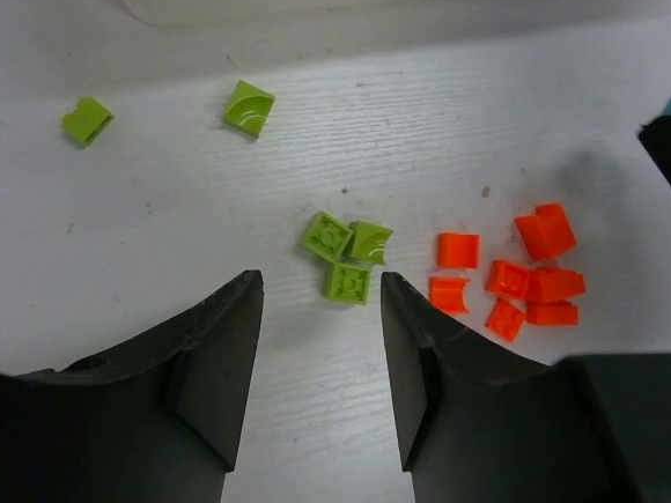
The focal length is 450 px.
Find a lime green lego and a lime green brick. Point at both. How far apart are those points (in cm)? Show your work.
Lime green lego: at (89, 120), depth ≈ 16.8 cm
Lime green brick: at (327, 236), depth ≈ 18.7 cm
Difference in the image plane ≈ 9.9 cm
Depth difference = 18.7 − 16.8 = 1.9 cm
Distance = √(difference in the image plane² + depth difference²) = √(9.9² + 1.9²) = 10.1 cm
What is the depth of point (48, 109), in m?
0.170
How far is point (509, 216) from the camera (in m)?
0.221
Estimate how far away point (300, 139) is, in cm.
19.5
